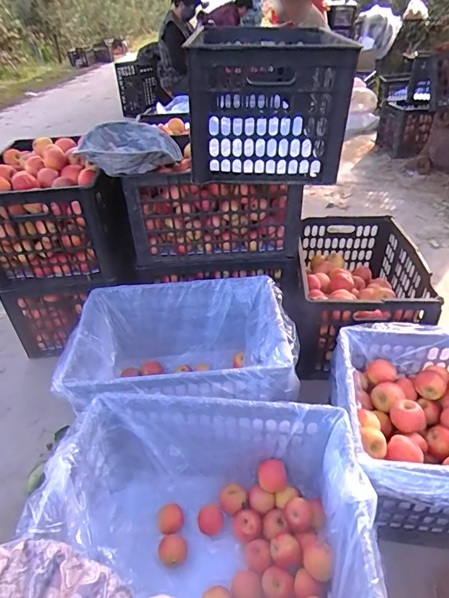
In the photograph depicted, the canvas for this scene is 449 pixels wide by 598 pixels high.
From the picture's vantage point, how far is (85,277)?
3.557 feet

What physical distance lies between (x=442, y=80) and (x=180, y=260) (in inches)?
77.15

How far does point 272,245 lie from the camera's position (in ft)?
3.799

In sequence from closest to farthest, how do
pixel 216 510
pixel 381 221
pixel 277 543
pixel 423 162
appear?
pixel 277 543 < pixel 216 510 < pixel 381 221 < pixel 423 162

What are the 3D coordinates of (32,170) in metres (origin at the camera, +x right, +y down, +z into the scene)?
(-0.542, -0.361, 1.094)

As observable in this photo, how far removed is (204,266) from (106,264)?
0.280 metres

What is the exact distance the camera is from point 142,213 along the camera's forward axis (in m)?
1.058

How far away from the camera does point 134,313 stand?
1093 mm

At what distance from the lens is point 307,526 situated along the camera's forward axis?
0.758 meters

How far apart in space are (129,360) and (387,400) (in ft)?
2.355

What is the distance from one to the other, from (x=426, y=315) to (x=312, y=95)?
0.591 metres

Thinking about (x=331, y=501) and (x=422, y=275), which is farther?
(x=422, y=275)

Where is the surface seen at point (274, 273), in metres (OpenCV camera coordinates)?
(0.153, -0.079, 1.187)

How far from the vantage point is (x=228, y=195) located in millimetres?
1049

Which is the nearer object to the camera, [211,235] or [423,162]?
[211,235]

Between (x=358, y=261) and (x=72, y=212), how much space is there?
997mm

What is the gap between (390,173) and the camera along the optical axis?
257.9 cm

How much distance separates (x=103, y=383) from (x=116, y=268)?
414mm

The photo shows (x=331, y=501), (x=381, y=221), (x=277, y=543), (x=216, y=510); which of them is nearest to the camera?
(x=331, y=501)

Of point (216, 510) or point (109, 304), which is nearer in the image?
point (216, 510)

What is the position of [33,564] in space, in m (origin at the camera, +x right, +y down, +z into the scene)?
(-0.145, 0.202, 0.295)

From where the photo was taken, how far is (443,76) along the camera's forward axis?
6.885 feet

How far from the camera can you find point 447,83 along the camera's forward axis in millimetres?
2130
